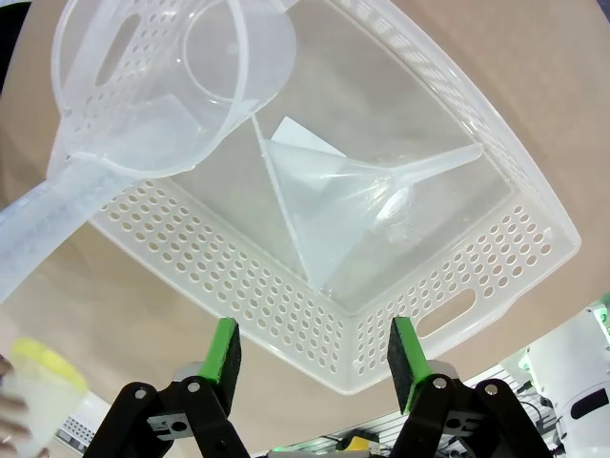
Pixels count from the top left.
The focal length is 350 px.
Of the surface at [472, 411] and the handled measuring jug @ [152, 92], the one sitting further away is the handled measuring jug @ [152, 92].
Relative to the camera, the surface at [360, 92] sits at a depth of 21.5 cm.
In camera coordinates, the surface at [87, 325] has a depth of 41.7 cm.
